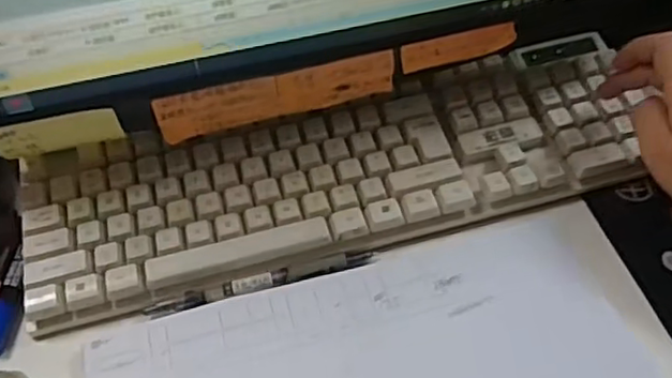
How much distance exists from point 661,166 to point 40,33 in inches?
14.12

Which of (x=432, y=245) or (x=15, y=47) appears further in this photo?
(x=432, y=245)

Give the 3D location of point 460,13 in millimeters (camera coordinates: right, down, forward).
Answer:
(79, -112, 438)

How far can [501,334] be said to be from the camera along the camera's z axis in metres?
0.385

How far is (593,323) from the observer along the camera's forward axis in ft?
1.261

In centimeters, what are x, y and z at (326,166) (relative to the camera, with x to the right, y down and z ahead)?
(-0.6, -1.5, 45.6)

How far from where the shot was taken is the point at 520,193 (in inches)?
17.57

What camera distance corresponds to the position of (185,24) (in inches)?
15.79

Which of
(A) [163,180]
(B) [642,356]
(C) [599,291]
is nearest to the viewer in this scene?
(B) [642,356]

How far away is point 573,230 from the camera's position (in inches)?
17.31

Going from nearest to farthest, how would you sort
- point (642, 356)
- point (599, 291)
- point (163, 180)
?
point (642, 356)
point (599, 291)
point (163, 180)

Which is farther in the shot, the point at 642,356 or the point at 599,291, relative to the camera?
the point at 599,291

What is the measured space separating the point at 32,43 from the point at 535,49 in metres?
0.341

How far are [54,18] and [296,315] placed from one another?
0.710 ft

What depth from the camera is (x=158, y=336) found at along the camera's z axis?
400mm

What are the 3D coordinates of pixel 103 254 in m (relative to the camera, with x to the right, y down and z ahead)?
(-0.144, 0.040, 0.425)

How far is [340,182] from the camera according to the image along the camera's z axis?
1.476ft

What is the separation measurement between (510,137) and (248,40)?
189 mm

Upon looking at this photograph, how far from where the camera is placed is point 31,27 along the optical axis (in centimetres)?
38.1

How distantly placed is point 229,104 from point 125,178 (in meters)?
0.089

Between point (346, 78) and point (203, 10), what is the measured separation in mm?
100

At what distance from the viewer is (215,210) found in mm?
441
